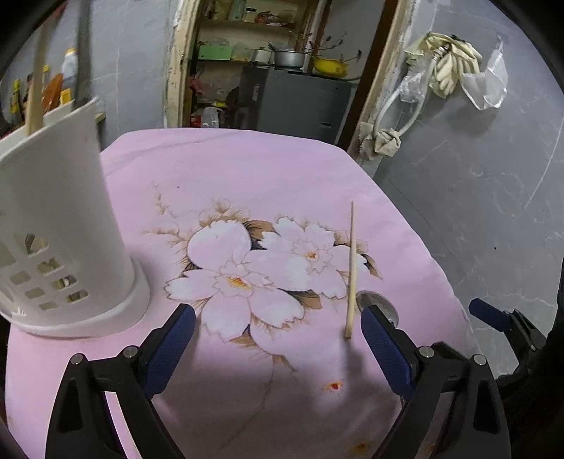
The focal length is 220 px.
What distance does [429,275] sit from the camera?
0.695ft

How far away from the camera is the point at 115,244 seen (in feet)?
0.294

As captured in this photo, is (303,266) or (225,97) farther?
(225,97)

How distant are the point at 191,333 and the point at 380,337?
0.328 ft

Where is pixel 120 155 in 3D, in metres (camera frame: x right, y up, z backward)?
(-0.230, 0.131, -0.234)

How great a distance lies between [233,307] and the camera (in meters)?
0.140

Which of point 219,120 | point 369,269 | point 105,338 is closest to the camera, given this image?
point 105,338

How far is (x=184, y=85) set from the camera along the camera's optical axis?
1.593 feet

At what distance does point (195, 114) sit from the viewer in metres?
1.237

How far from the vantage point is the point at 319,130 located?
1078 mm

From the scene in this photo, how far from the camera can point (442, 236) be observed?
587 mm

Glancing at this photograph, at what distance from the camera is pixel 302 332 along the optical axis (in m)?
0.137

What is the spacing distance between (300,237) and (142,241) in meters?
0.143

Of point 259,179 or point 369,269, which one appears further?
point 259,179

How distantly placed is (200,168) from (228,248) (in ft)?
0.429

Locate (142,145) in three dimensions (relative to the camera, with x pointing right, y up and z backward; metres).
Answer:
(-0.210, 0.153, -0.260)

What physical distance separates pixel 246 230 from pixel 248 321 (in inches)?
3.23

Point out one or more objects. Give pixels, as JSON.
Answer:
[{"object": "white slotted plastic utensil holder", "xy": [60, 247]}]
